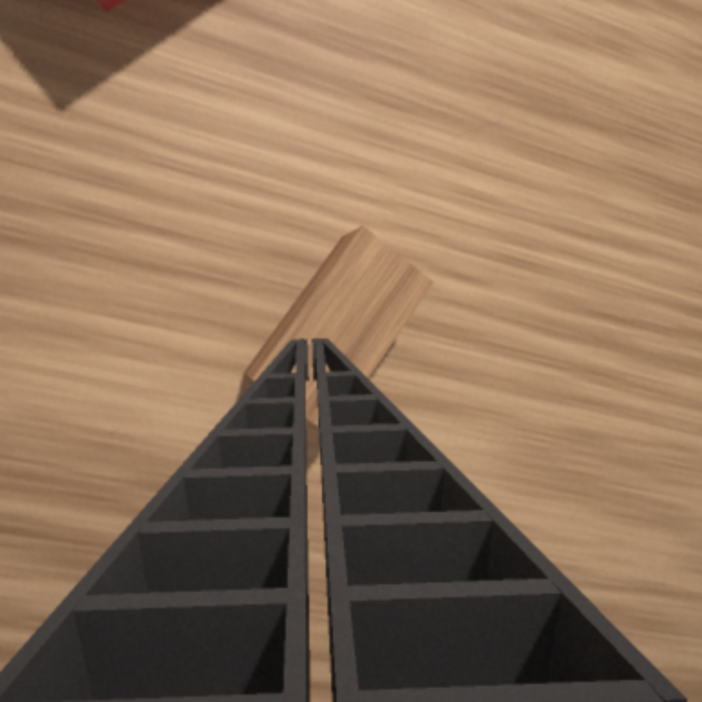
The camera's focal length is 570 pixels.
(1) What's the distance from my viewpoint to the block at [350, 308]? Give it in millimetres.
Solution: 218 mm
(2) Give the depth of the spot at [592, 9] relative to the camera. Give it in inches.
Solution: 10.9 in
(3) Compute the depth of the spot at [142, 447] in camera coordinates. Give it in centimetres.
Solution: 22.8 cm
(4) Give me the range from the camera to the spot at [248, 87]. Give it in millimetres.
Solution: 232 mm
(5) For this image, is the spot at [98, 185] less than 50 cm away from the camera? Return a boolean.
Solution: true
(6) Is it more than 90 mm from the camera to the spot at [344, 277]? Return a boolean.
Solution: true
